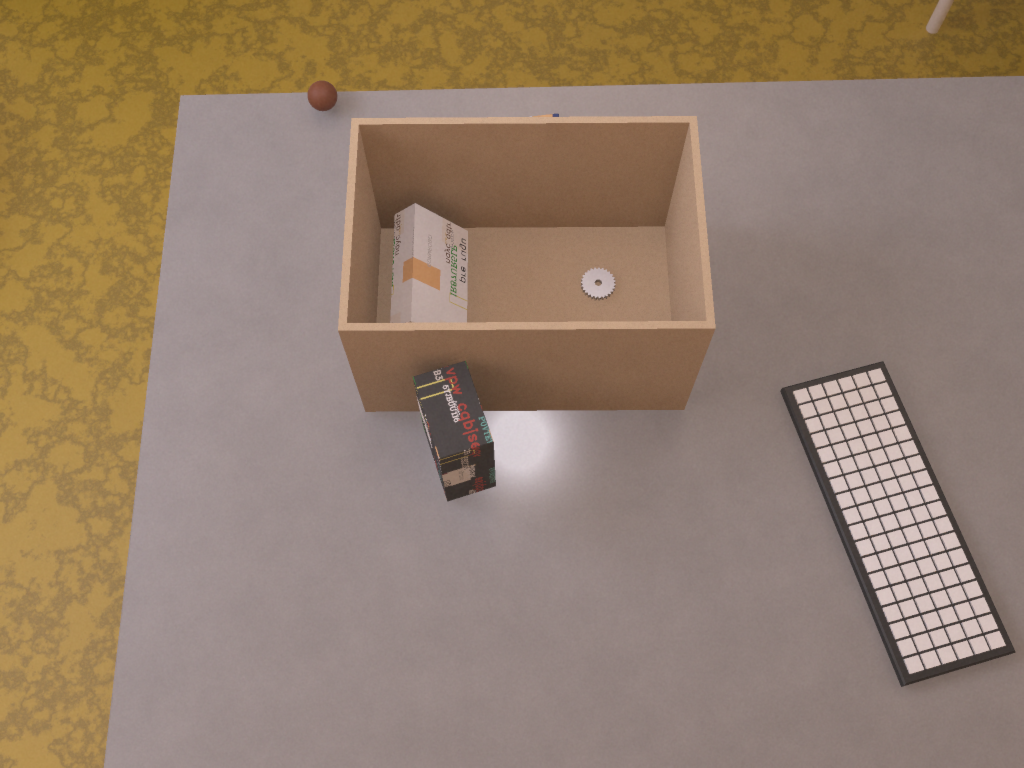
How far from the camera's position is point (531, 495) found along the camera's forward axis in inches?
49.53

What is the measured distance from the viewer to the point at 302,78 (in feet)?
7.785

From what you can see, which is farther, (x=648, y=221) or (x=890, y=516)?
(x=648, y=221)

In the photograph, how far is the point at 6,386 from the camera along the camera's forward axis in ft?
6.846

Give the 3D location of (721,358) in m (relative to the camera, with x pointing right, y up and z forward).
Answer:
(0.255, 0.031, 1.326)

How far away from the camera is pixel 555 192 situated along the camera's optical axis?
132.2 cm

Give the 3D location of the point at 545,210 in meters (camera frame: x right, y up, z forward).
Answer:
(0.042, 0.216, 1.359)

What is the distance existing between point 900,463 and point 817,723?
0.311m

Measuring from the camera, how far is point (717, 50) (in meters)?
2.401

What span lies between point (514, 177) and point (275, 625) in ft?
1.908

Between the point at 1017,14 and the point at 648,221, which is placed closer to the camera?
the point at 648,221

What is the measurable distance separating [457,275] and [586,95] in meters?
0.346

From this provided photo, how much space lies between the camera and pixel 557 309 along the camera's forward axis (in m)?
1.349

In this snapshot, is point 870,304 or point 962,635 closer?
point 962,635

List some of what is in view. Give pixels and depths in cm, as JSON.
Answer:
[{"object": "box", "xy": [456, 430], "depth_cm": 113.0}, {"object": "ball", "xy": [322, 95], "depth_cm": 143.8}]

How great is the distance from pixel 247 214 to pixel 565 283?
42.1 cm

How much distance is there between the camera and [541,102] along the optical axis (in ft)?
4.845

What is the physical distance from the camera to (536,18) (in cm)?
243.7
